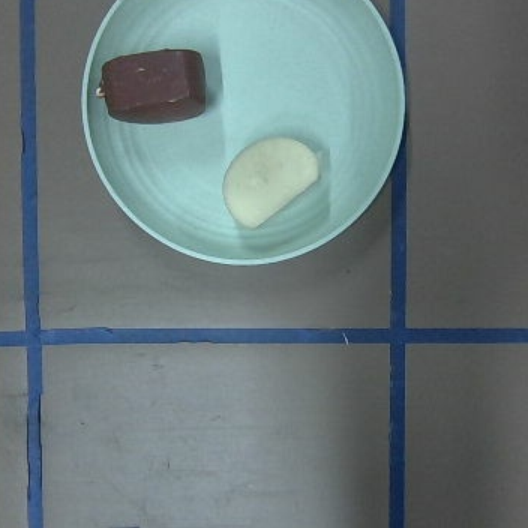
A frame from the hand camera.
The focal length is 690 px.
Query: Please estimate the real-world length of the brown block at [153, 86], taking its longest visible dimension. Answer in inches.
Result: about 2.3 inches
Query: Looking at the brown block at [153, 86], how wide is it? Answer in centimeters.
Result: about 4.1 centimeters
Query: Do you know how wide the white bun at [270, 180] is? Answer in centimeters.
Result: about 4.2 centimeters
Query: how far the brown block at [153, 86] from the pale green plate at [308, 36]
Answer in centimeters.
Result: about 10.1 centimeters
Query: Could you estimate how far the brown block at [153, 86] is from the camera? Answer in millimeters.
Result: about 379 millimeters
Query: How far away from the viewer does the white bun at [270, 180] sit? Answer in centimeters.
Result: about 42.0 centimeters
